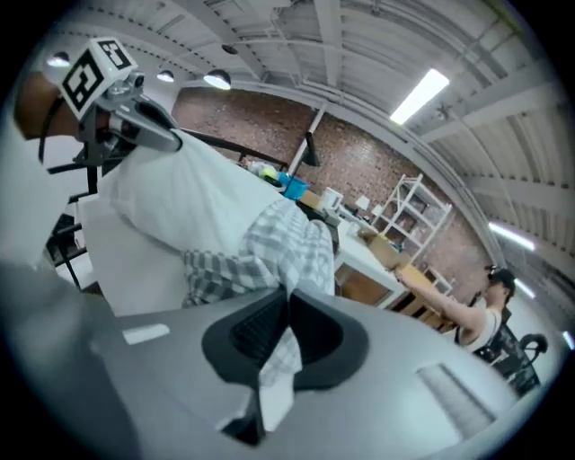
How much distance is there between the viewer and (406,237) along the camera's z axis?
2.55m

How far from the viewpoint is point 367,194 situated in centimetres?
260.6

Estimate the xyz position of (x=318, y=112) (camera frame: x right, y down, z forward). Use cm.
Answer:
(60.5, -229.0, 229.2)

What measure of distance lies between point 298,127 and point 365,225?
96.81 inches

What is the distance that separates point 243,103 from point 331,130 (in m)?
2.42

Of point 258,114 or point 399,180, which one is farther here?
point 258,114

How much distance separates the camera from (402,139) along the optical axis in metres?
2.03

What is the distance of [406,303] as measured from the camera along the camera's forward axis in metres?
0.92

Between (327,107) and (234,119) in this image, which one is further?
(234,119)

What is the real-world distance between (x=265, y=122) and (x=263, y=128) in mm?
140

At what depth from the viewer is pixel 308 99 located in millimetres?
2316

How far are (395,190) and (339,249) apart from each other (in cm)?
262.1

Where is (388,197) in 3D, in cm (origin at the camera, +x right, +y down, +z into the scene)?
(211.1, -57.4, 247.6)

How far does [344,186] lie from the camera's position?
2.70m

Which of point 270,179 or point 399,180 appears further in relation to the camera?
point 399,180

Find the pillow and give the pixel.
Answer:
[181,207]

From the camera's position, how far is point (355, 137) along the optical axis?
2.35 metres

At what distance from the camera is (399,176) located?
2292 mm
